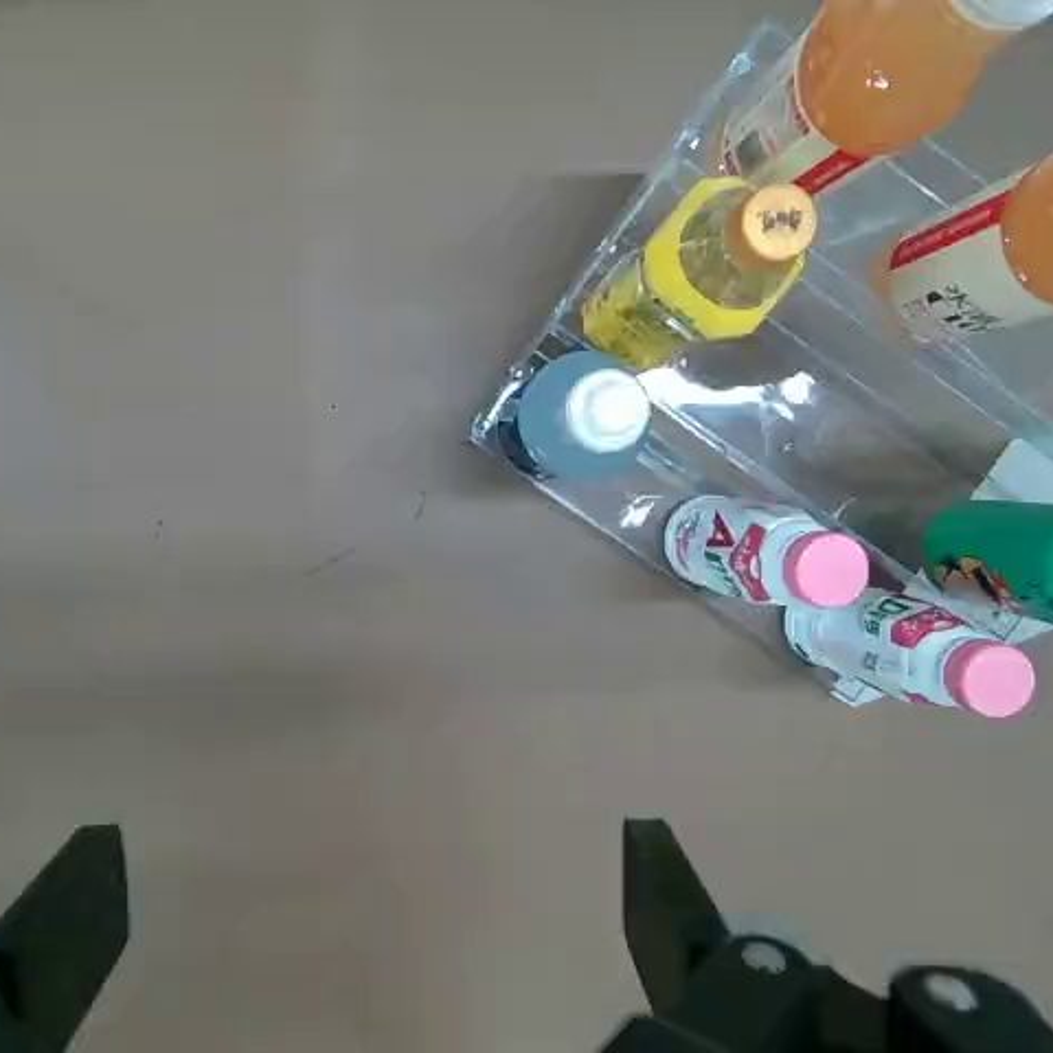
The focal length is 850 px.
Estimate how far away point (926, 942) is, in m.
0.66
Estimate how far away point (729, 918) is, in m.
0.66
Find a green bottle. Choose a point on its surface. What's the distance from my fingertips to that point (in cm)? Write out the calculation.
Where the fingertips would meet: at (381, 827), depth: about 15.6 cm
Green bottle: at (1047, 560), depth: about 43.3 cm
Ahead = object depth - fingertip depth = 43.3 - 15.6 = 27.7 cm
Right of the fingertips: about 32.7 cm
Down from the fingertips: about -3.9 cm
Distance = sqrt(ahead^2 + right^2 + down^2) = sqrt(27.7^2 + 32.7^2 + (-3.9)^2) = 43.0 cm
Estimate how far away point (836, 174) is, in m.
0.35
